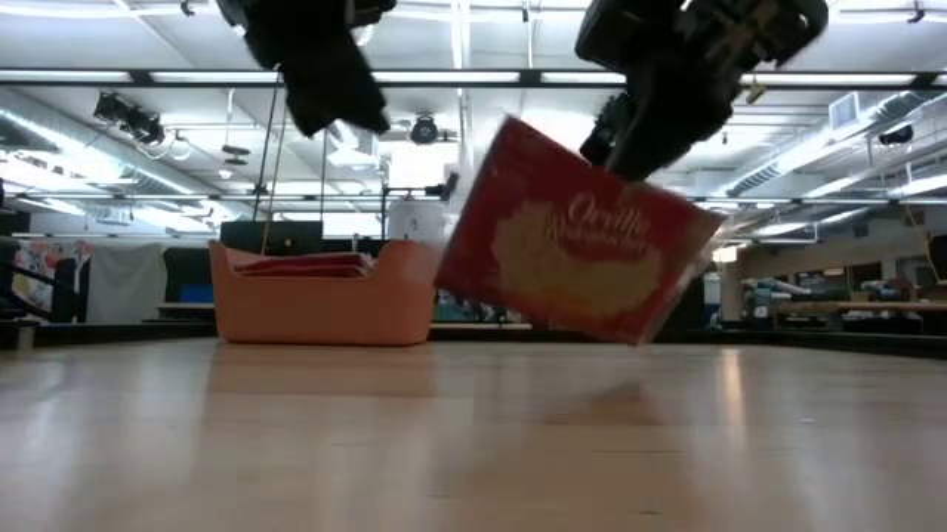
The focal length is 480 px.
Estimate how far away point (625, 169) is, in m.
0.286
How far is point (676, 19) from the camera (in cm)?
30.2
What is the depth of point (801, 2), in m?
0.231
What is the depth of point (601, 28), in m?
0.320
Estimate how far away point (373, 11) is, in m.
0.352
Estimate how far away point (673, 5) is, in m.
0.303
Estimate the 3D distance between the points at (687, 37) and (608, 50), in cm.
5.3
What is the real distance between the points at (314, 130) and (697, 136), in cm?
28.3
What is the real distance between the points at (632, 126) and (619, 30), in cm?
7.7
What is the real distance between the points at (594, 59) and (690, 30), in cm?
6.5
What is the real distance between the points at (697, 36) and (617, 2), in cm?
5.5
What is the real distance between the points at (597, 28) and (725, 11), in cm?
8.1
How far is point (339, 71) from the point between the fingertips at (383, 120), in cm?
3.7
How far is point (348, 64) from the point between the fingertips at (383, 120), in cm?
3.7
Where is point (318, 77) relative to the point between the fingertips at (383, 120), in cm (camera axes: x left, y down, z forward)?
3.5, -2.1, -1.6
